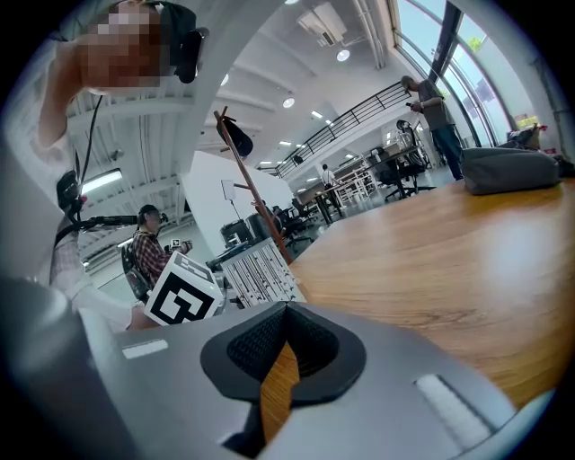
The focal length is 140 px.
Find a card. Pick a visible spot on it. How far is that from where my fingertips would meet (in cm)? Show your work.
Where the fingertips would meet: pixel (279, 295), depth ≈ 10.7 cm
Card: pixel (261, 267), depth ≈ 20.4 cm
Forward = object depth − fingertip depth = 20.4 − 10.7 = 9.7 cm
Right of the fingertips ≈ -3.3 cm
Down from the fingertips ≈ 0.2 cm
Straight-line distance = √(forward² + right² + down²) = √(9.7² + (-3.3)² + 0.2²) = 10.2 cm
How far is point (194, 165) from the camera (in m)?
2.515
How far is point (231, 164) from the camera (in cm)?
353.3
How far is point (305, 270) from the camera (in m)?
0.374
